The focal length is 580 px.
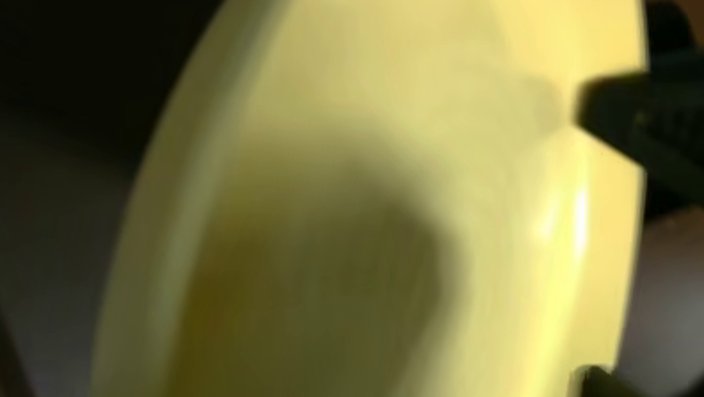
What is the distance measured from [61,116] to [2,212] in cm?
6.0

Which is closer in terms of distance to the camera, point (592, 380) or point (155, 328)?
point (155, 328)

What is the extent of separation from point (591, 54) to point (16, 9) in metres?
0.31

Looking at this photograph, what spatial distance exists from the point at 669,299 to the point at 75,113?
0.50 m

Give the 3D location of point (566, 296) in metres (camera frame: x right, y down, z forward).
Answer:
(0.079, 0.036, 0.208)

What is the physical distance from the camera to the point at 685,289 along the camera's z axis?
0.52 metres

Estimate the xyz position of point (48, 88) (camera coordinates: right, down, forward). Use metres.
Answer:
(-0.168, -0.061, 0.326)

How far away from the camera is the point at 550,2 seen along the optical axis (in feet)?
0.48

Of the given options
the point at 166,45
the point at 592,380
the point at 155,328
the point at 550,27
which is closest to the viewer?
the point at 155,328

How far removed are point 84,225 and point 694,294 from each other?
1.690 feet

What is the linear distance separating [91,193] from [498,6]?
26.5cm

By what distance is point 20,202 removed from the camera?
1.024 feet

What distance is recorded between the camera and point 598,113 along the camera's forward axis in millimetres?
169

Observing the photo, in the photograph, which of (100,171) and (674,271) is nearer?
(100,171)

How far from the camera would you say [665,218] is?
0.52 meters

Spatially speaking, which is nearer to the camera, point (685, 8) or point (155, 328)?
point (155, 328)

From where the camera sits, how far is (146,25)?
35.4cm

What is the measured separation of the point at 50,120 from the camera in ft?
1.06

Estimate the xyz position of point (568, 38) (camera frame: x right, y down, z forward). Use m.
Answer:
(0.060, -0.044, 0.156)

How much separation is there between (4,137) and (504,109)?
276 millimetres

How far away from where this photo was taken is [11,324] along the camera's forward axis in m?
0.30

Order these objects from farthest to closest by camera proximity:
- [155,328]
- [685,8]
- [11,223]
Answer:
[685,8] > [11,223] > [155,328]

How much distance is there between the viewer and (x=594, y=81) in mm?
168
